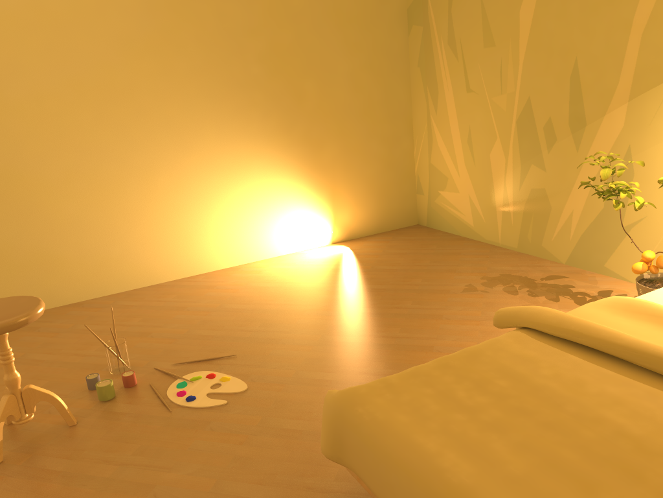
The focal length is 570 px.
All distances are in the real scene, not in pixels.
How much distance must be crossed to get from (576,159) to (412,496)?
2.83m

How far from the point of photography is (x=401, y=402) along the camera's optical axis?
1.55 metres

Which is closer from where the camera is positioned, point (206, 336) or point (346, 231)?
point (206, 336)

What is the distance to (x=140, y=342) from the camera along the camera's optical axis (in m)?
3.17

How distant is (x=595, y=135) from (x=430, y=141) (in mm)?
1583

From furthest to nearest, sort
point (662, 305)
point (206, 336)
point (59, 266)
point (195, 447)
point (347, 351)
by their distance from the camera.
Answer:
point (59, 266)
point (206, 336)
point (347, 351)
point (195, 447)
point (662, 305)

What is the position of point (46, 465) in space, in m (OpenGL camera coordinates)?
(-1.06, -0.81, -2.14)

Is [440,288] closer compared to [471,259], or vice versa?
[440,288]

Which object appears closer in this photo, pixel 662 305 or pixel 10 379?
pixel 662 305

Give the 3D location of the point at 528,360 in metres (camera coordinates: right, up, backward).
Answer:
(0.59, -0.33, -1.71)

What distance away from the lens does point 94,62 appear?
3683 mm

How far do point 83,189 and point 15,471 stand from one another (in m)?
2.12

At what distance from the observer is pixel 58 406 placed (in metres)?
2.36

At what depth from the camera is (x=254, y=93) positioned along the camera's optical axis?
13.8 feet

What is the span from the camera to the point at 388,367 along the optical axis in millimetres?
2629

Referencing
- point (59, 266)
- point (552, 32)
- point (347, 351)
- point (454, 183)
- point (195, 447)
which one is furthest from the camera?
point (454, 183)

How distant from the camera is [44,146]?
3.65m

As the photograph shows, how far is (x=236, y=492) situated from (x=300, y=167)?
2.98 metres

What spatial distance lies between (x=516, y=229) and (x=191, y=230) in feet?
7.69

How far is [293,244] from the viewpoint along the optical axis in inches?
182

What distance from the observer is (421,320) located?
311cm

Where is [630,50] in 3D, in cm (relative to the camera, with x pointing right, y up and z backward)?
(160, 106, -307)

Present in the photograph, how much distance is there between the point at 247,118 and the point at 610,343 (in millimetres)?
3192
